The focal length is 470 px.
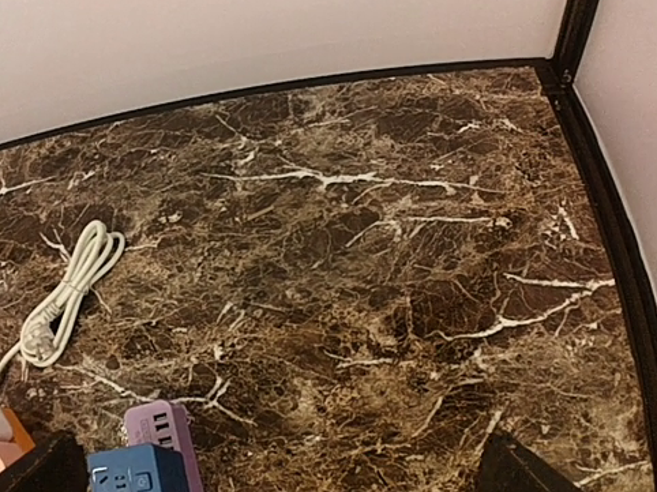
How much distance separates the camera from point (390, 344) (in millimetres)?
408

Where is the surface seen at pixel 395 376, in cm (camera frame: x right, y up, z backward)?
(6.0, -11.3, -39.5)

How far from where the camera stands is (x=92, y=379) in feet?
1.380

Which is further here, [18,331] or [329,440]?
[18,331]

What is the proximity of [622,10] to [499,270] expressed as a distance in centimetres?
32.6

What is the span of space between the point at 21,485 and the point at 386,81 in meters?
0.559

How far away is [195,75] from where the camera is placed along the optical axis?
1.856 feet

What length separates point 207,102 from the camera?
573 mm

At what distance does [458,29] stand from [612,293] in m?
0.356

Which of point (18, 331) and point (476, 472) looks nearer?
point (476, 472)

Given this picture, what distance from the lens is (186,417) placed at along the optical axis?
1.284ft

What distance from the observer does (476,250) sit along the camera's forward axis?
438 mm

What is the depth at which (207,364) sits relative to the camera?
0.418 metres

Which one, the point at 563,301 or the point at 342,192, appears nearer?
the point at 563,301

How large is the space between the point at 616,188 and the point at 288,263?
1.261 ft

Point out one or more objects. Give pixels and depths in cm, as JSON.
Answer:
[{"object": "blue adapter", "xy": [138, 485], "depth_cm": 28.5}]

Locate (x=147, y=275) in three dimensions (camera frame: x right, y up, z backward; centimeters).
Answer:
(-19.0, -3.3, -46.7)

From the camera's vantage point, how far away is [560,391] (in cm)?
36.7
